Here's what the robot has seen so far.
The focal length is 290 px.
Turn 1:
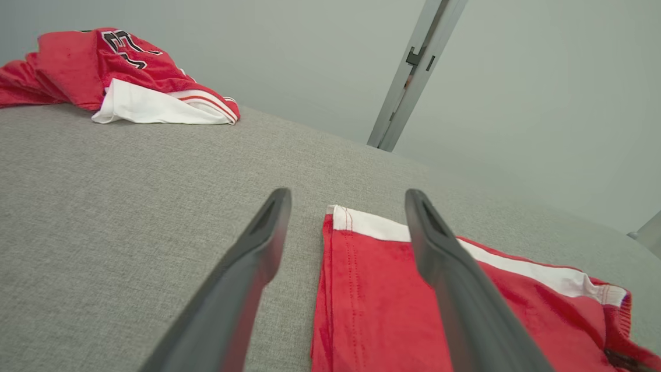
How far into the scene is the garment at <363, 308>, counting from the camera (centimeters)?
18.9 centimetres.
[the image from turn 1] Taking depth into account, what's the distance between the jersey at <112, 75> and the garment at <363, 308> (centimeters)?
36.9 centimetres.
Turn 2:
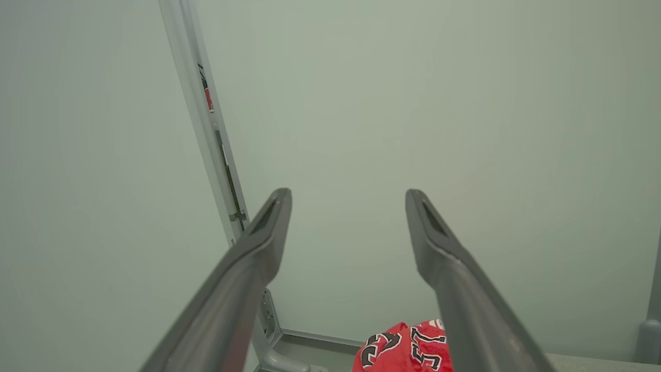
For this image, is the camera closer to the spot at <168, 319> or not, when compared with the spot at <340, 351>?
Yes.
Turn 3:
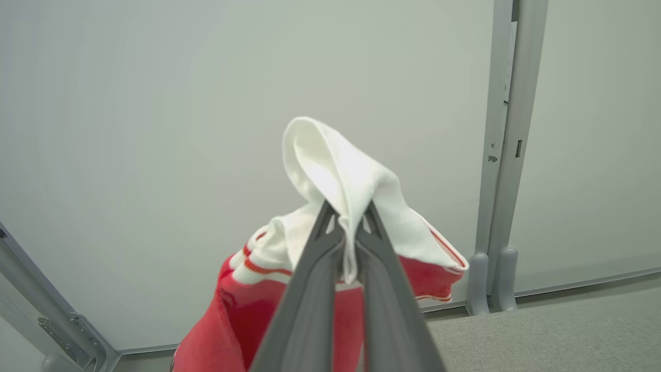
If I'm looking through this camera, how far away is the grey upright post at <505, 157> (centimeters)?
49.9 centimetres.
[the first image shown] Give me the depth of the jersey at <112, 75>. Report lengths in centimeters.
32.3 centimetres.
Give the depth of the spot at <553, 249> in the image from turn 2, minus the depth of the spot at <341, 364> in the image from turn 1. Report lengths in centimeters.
39.6 centimetres.
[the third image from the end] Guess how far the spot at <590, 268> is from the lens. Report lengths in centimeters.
34.6 centimetres.
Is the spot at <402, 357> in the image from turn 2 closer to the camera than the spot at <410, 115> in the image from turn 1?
Yes.
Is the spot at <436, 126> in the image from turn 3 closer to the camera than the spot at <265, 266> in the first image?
No.
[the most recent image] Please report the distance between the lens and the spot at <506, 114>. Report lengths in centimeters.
46.0 centimetres.
